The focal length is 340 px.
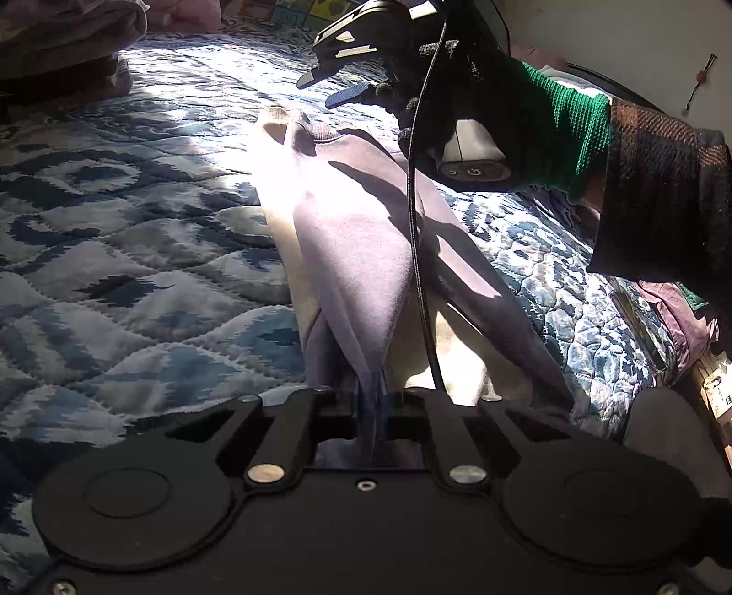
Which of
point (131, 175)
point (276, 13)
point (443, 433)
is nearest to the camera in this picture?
point (443, 433)

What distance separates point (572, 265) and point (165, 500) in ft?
1.842

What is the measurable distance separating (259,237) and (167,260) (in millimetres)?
64

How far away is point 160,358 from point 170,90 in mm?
413

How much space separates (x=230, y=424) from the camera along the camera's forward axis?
75mm

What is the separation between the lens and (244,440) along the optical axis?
0.246 ft

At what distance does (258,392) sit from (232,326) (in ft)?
0.123

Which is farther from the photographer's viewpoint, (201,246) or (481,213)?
(481,213)

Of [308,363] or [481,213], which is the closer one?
[308,363]

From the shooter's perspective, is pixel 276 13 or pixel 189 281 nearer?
pixel 189 281

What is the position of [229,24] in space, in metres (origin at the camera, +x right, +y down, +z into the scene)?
(-0.612, -1.197, 1.062)

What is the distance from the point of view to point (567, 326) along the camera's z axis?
320mm

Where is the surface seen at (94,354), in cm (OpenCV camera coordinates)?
(-12.0, 2.6, 11.2)

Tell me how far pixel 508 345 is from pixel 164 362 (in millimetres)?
218

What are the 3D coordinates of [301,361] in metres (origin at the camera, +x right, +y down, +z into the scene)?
(-0.032, 0.032, 0.162)

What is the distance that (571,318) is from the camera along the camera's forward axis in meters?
0.336

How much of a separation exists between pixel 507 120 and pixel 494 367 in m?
0.159

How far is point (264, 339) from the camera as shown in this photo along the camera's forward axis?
0.531ft

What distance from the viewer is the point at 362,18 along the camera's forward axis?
18.1 centimetres

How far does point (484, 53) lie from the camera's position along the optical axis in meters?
0.158

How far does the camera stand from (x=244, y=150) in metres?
0.288

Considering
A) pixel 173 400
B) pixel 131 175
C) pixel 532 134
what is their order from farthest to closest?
pixel 131 175 → pixel 532 134 → pixel 173 400

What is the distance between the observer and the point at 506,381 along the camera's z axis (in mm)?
217
